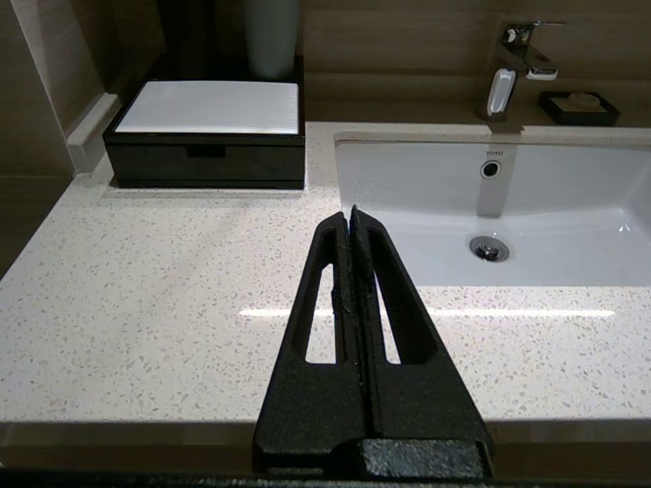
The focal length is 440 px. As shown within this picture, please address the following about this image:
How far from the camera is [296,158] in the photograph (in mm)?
487

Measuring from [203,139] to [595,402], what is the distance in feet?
1.380

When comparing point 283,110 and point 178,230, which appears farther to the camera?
point 283,110

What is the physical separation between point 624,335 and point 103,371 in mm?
418

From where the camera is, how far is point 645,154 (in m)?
0.659

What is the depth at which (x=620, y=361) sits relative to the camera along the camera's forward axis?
351 mm

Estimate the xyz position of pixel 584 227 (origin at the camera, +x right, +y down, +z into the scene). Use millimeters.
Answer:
(402, -26, 697)

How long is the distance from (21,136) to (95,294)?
0.236 metres

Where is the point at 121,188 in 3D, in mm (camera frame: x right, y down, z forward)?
(-234, -64, 496)

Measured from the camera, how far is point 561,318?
1.251ft

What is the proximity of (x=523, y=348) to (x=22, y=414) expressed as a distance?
14.81 inches

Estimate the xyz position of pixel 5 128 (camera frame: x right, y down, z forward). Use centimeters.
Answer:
(-35.3, -12.8, 47.2)

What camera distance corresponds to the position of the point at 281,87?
22.49 inches

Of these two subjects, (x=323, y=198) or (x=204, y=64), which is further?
(x=204, y=64)

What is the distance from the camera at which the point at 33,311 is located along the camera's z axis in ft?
1.189

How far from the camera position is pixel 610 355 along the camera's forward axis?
0.356 meters

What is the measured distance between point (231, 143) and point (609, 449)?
17.24 inches

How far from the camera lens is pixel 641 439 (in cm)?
33.8

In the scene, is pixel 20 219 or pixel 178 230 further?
pixel 20 219

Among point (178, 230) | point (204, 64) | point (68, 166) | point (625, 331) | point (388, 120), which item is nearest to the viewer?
point (625, 331)

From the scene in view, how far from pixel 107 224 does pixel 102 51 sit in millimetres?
285

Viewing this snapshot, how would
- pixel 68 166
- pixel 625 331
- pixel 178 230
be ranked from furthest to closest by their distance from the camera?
pixel 68 166 → pixel 178 230 → pixel 625 331

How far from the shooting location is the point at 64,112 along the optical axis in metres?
0.482
